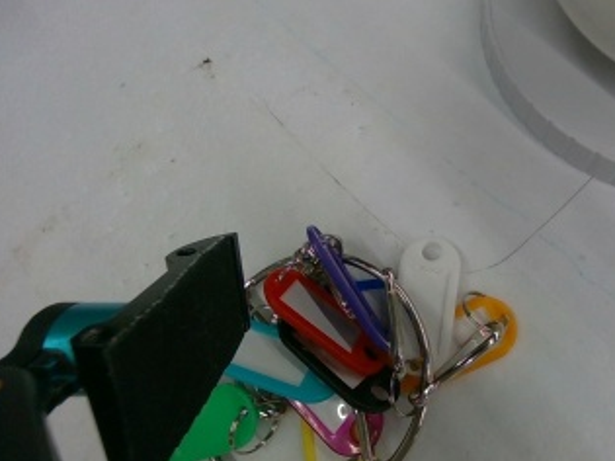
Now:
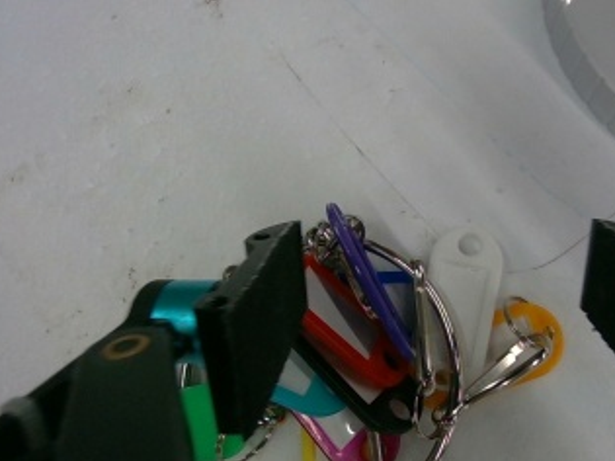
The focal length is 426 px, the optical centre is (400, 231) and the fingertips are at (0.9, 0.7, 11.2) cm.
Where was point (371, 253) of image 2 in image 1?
[350, 265]
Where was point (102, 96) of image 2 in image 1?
[116, 153]
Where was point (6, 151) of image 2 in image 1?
[37, 206]
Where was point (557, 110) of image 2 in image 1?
[500, 132]
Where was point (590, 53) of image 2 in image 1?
[519, 84]
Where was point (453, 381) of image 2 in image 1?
[424, 367]
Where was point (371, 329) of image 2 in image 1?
[352, 327]
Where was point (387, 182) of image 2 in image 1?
[361, 205]
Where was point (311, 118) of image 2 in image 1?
[294, 156]
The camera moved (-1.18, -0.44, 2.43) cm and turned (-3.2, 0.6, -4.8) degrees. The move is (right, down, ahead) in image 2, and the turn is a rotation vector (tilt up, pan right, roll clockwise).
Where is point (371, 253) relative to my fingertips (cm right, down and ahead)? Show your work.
Match in image 1: (350, 265)
Lens distortion: small
Without the rotation = (350, 265) rotated by (3.2, -0.6, 4.8) degrees = (344, 237)
Disparity in x = 344 - 371 = -27 px
Pixels from centre = 344 - 400 = -56 px
Depth = (focal length · move right - pixels from centre · move ahead) / disparity = (426 · (-1.18) - (-56) · 2.43) / (-27) = (-502.68 - (-136.08)) / (-27) = -366.6 / (-27) = 13.6 cm
Right of the camera = (x - centre x) · depth / focal length = (371 - 400) · 13.6 / 426 = -0.9 cm
Down from the camera = (y - centre y) · depth / focal length = (253 - 231) · 13.6 / 426 = 0.7 cm
From the fingertips = (right, down, depth) - fingertips = (-0.9, 0.7, 13.6) - (0.9, 0.7, 11.2) = (-1.8, 0.0, 2.4) cm
Between the fingers? no
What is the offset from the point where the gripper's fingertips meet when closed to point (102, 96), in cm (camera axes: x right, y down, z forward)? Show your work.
Match in image 1: (116, 153)
Lens distortion: small
Without the rotation = (116, 153) rotated by (3.2, -0.6, 4.8) degrees = (114, 103)
Disparity in x = 114 - 102 = 12 px
Pixels from centre = 114 - 400 = -286 px
Depth = (focal length · move right - pixels from centre · move ahead) / disparity = (426 · (-1.18) - (-286) · 2.43) / 12 = (-502.68 - (-694.98)) / 12 = 192.3 / 12 = 16.0 cm
Right of the camera = (x - centre x) · depth / focal length = (102 - 400) · 16.0 / 426 = -11.2 cm
Down from the camera = (y - centre y) · depth / focal length = (96 - 231) · 16.0 / 426 = -5.1 cm
From the fingertips = (right, down, depth) - fingertips = (-11.2, -5.1, 16.0) - (0.9, 0.7, 11.2) = (-12.1, -5.8, 4.8) cm
Between the fingers? no
